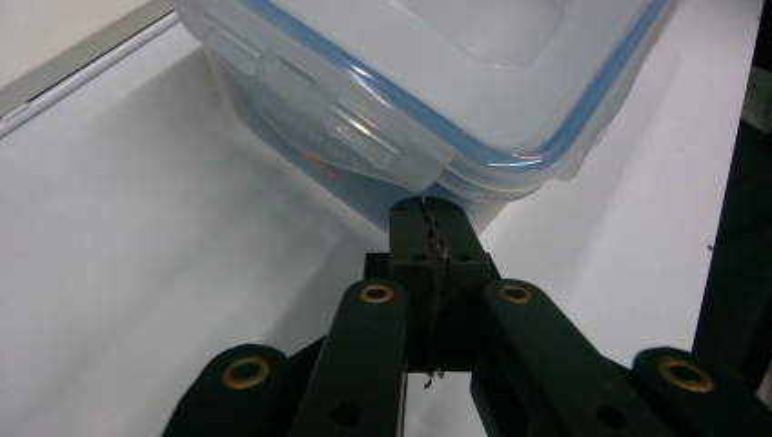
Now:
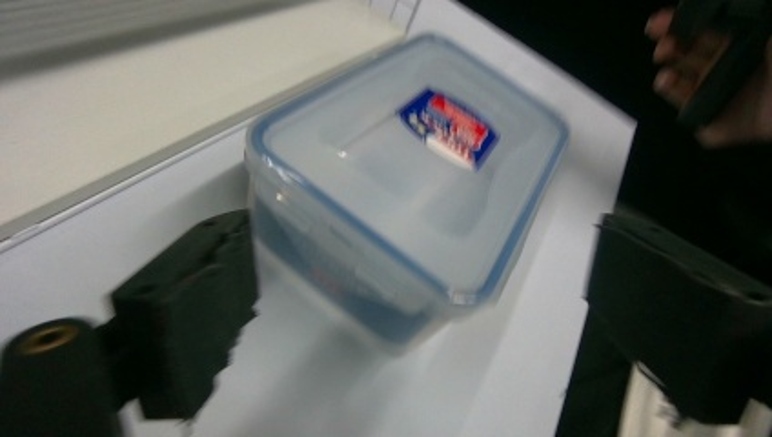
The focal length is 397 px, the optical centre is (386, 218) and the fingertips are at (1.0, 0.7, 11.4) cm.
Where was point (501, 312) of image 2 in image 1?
[601, 184]
